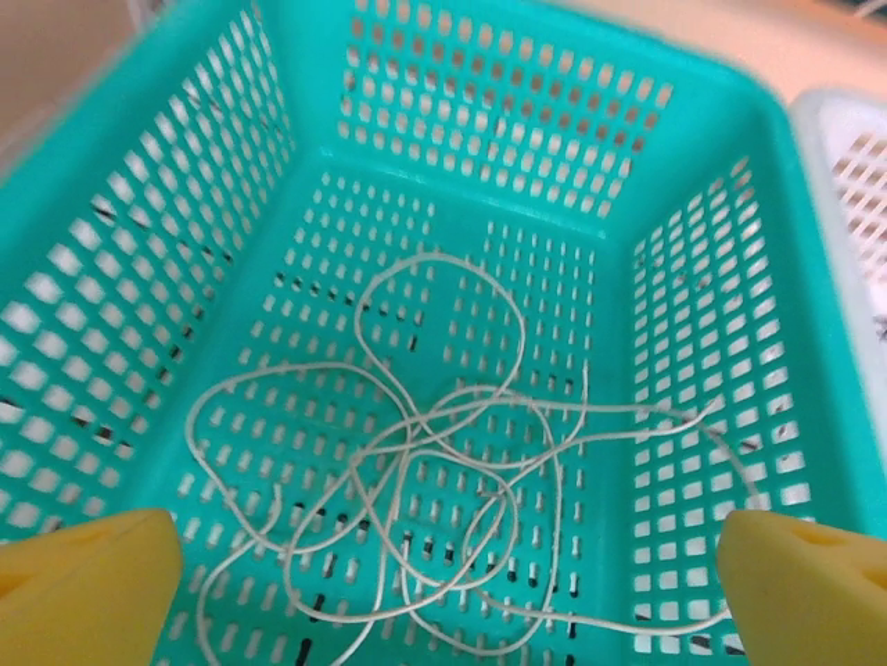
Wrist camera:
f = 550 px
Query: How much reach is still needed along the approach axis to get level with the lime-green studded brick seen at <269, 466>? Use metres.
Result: Lime-green studded brick not visible
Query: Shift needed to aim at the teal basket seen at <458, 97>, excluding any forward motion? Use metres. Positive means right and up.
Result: +0.006, +0.057
